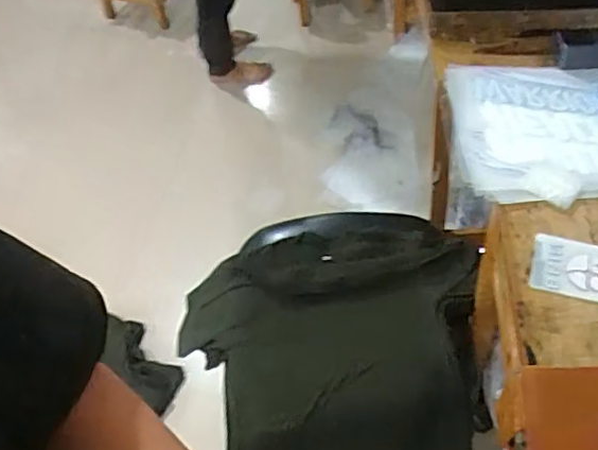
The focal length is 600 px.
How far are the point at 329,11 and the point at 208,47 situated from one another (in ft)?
2.068

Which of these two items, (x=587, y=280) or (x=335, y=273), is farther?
(x=335, y=273)

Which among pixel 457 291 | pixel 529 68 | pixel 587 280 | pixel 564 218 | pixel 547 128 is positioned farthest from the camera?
pixel 457 291

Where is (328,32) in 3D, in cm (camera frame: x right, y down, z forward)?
(14.4, -91.0, 279.7)

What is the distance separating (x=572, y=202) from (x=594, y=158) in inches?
3.92

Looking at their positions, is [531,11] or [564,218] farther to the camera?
[531,11]

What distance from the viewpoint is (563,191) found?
0.794 metres

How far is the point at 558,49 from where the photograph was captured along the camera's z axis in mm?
1007

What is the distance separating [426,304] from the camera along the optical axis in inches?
42.14

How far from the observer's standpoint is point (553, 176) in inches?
31.77

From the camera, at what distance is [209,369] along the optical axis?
114.5cm

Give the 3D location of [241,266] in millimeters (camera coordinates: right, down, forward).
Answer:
(-107, 80, 1210)

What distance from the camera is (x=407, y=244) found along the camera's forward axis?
3.712 feet

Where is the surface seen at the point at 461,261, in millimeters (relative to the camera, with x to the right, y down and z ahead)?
(307, 68, 1095)

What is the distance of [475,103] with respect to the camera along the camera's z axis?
936mm

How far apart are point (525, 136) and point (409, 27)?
62.79 inches

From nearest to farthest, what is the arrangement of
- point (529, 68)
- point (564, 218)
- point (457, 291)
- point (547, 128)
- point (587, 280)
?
point (587, 280) < point (564, 218) < point (547, 128) < point (529, 68) < point (457, 291)

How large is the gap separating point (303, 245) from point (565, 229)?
53.0cm

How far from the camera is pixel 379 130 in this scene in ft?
6.946

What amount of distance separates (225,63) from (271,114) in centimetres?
31.8

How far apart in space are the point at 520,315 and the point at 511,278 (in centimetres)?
5.7

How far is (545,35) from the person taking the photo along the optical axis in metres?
1.073

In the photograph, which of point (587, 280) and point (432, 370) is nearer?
point (587, 280)
